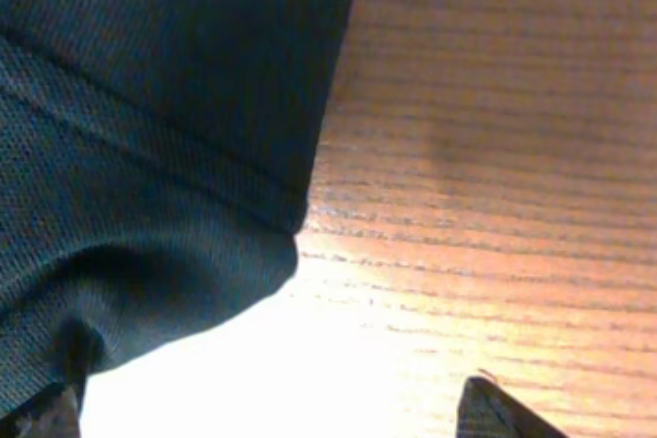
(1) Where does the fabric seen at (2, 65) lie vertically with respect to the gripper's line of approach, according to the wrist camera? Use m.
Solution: Up by 0.053 m.
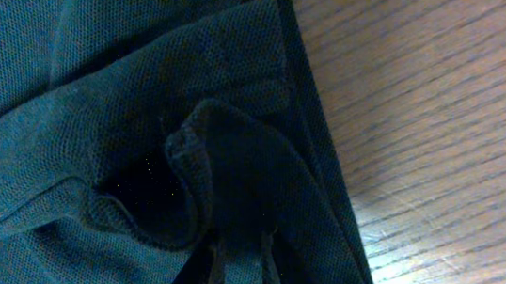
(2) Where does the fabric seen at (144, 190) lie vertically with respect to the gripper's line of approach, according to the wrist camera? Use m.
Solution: Up by 0.012 m.
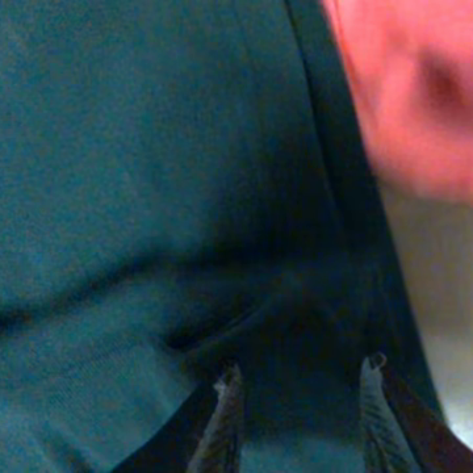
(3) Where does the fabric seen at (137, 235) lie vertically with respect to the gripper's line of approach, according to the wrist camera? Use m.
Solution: Up by 0.018 m.
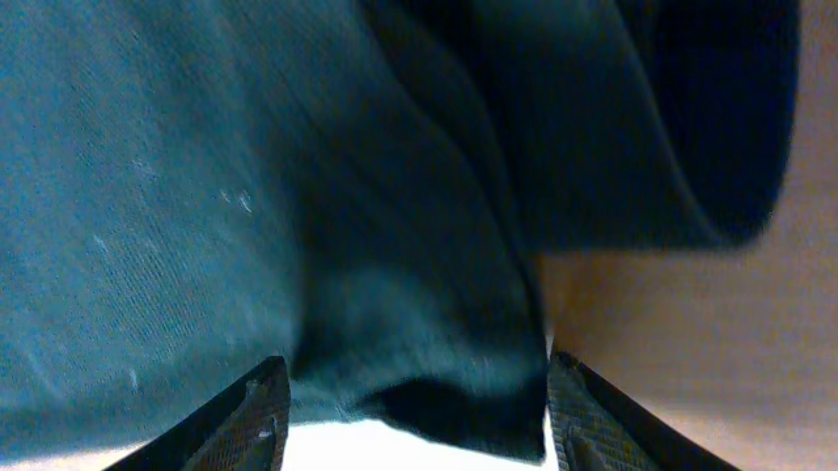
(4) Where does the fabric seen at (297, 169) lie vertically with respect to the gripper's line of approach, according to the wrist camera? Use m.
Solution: Up by 0.045 m.
